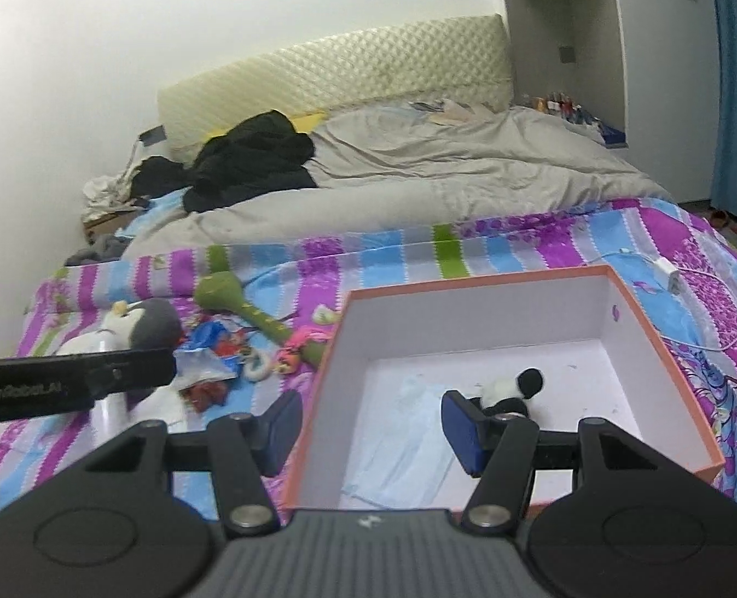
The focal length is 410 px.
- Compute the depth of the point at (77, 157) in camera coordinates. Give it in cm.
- 165 cm.
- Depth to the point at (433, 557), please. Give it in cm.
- 5 cm.
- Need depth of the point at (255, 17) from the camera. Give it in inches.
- 65 in.
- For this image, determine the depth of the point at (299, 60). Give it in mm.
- 1737 mm.
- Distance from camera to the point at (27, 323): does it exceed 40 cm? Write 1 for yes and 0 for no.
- 1
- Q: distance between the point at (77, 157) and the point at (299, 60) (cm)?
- 127 cm.
